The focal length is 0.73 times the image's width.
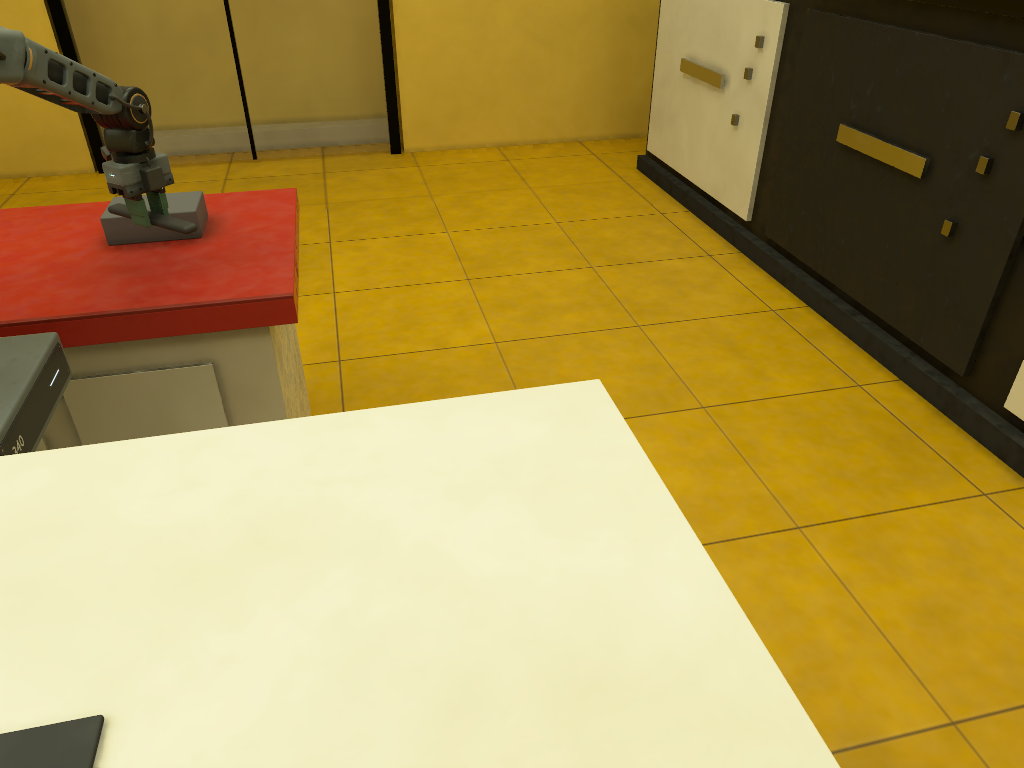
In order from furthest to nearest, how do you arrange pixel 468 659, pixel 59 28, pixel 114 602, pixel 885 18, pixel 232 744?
pixel 59 28, pixel 885 18, pixel 114 602, pixel 468 659, pixel 232 744

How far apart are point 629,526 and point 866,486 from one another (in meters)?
1.623

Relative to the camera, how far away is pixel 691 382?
246.8 centimetres

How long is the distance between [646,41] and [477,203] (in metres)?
1.758

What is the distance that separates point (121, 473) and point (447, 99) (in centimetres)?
431.1

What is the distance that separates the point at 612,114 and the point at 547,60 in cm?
56.7

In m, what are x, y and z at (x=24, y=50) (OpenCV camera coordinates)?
(-0.664, -0.454, 1.023)

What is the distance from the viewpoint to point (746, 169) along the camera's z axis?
3290 millimetres

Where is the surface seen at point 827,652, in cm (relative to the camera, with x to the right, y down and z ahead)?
(66.4, 56.5, 158.0)

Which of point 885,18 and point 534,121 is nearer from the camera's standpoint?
point 885,18

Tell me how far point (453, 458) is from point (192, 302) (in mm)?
760

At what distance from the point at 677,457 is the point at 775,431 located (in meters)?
0.339

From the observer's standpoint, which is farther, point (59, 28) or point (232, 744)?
point (59, 28)

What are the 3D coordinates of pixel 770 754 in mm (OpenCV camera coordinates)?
(166, 237, 481)

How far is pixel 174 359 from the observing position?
1.360 meters

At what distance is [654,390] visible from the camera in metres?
2.428

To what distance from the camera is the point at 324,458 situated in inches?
29.06

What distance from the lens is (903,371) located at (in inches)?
96.83

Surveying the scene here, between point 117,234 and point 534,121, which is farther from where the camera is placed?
point 534,121

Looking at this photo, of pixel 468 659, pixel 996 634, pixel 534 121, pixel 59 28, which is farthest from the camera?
pixel 534 121

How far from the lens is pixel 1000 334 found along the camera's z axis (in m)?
2.130

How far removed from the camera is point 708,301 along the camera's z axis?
2.968 metres

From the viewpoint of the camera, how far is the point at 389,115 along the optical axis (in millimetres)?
4572
